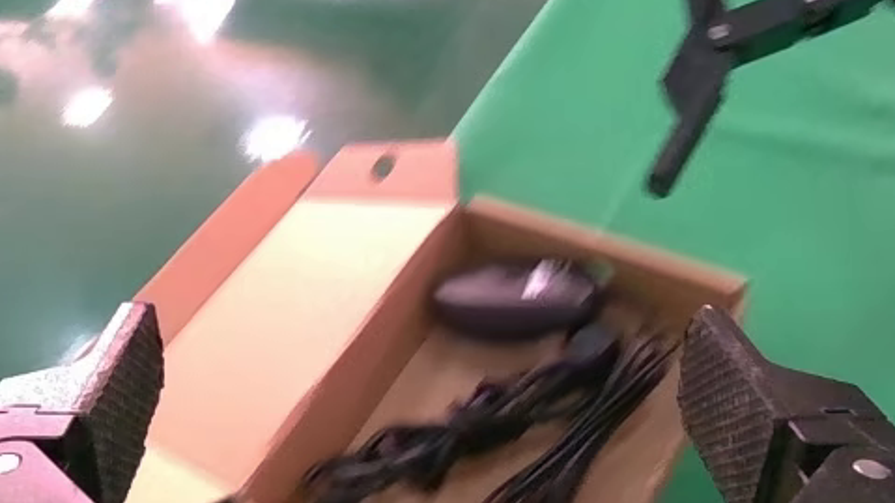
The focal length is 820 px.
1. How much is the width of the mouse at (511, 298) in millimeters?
49 millimeters
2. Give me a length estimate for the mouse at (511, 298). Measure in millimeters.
104 millimeters
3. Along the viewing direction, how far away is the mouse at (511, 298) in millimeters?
492 millimeters
